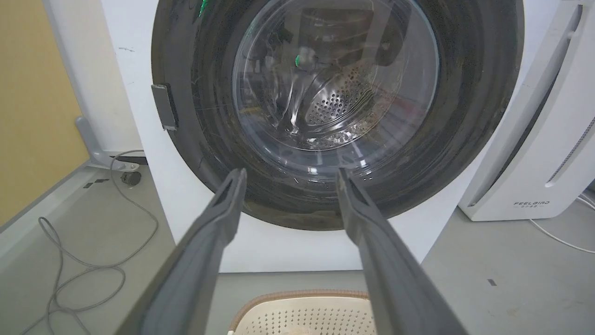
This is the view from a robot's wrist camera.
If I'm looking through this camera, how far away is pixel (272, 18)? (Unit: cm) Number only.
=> 30
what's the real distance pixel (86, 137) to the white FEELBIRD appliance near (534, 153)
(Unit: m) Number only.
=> 1.51
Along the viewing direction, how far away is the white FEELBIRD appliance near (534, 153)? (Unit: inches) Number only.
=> 24
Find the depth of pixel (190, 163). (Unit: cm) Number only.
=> 35
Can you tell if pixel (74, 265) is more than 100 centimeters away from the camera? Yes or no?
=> No.
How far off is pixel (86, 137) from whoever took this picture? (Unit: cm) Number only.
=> 85
